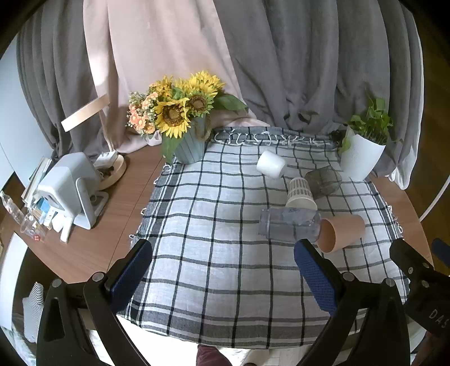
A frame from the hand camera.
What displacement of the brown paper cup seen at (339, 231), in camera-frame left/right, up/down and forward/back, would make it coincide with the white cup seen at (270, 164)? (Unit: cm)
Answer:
left 9.3, up 14.4, forward 17.0
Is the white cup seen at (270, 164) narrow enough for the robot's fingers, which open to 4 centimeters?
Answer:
no
